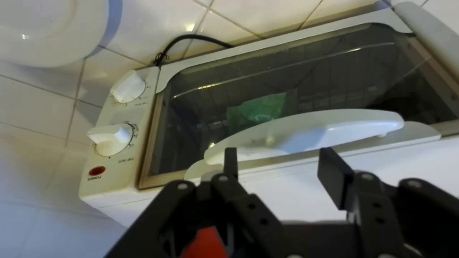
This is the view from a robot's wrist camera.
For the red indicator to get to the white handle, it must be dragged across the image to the right.
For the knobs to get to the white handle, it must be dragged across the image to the right.
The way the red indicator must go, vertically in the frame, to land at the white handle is up.
